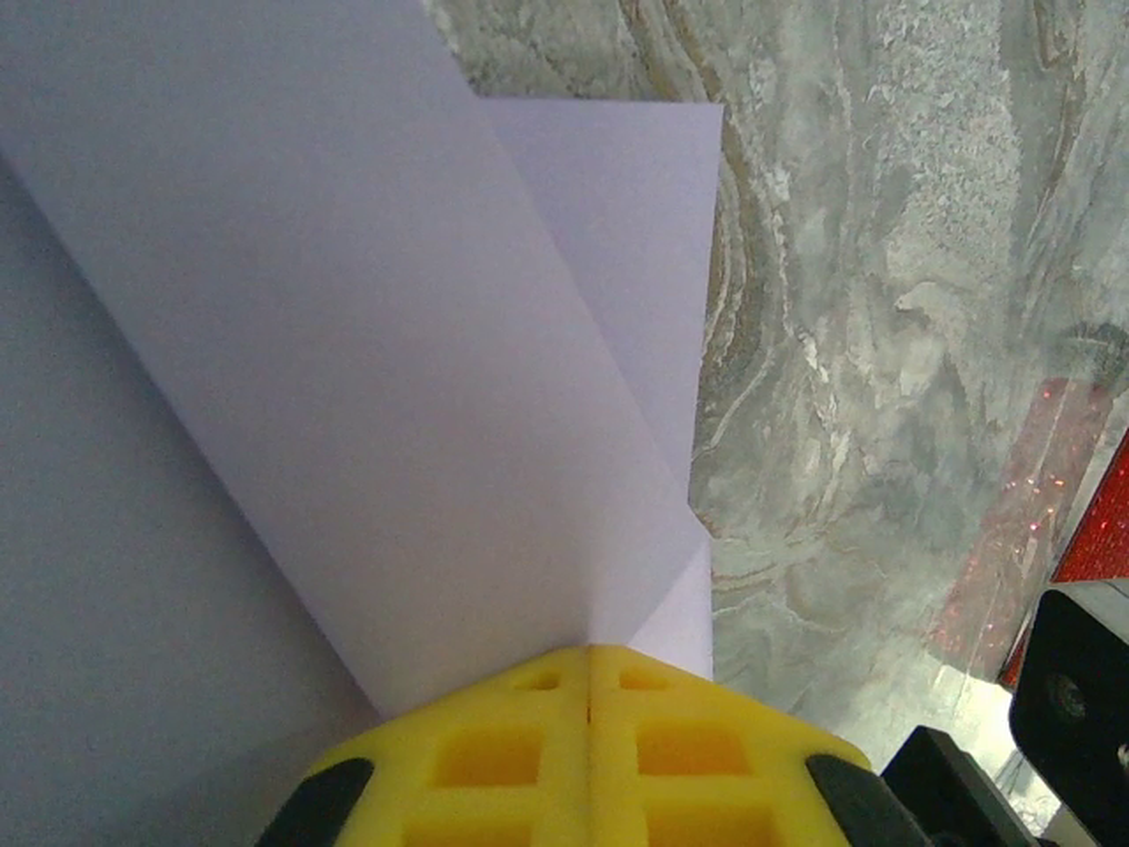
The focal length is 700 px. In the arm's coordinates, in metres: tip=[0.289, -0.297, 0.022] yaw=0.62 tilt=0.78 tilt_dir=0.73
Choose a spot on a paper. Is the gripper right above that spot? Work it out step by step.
Paper: pixel (353, 318)
Where the gripper would land: (545, 658)
Gap right in the picture: about -0.025 m
Gap up in the picture: about 0.054 m
Picture right, in the arm's axes = (cos(yaw), sin(yaw)) = (cos(0.62), sin(0.62)) = (0.814, 0.581)
Picture up, in the arm's axes = (-sin(yaw), cos(yaw)) = (-0.581, 0.814)
Move = gap right * picture right + gap up * picture up = -0.025 * (0.814, 0.581) + 0.054 * (-0.581, 0.814) = (-0.052, 0.029) m
Target = tip + move = (0.289, -0.297) + (-0.052, 0.029) = (0.237, -0.268) m
Distance to move = sqrt((-0.052)^2 + 0.029^2) = 0.060 m
Lined up (within 0.02 m)? 0.060 >= 0.02, so no
